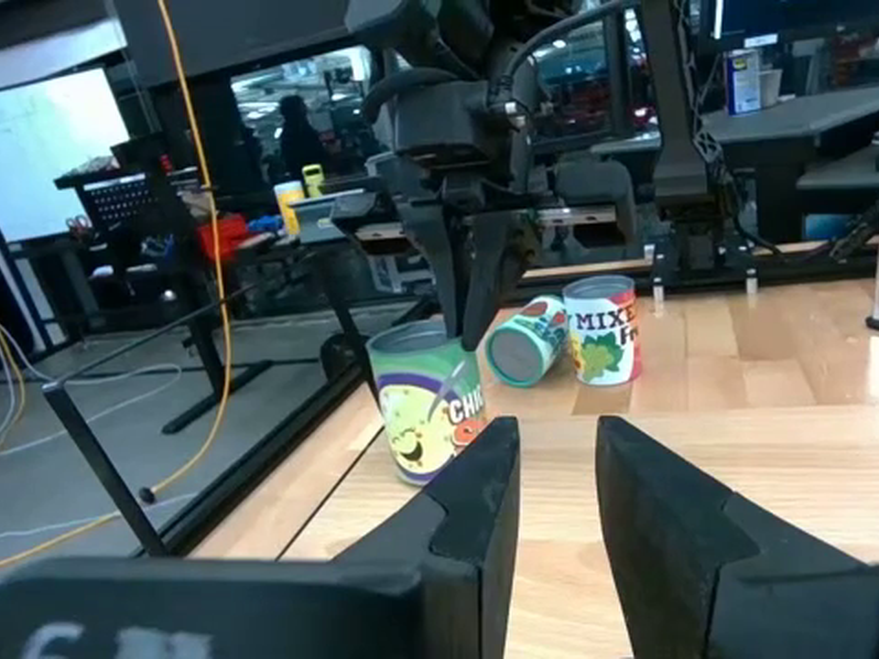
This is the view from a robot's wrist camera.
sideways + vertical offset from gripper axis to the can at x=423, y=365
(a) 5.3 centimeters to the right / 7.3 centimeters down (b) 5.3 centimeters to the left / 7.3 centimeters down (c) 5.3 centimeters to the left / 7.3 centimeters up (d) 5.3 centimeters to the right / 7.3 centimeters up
(b) 5.3 centimeters to the left / 7.3 centimeters down

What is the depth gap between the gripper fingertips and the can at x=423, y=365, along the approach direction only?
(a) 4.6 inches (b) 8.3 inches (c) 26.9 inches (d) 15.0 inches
(b) 8.3 inches

